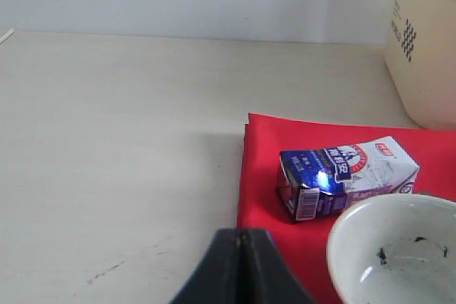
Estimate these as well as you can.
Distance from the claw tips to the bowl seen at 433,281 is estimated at 23.9 cm.
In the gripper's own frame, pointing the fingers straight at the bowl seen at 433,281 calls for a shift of 13.1 cm to the right and 12.6 cm down.
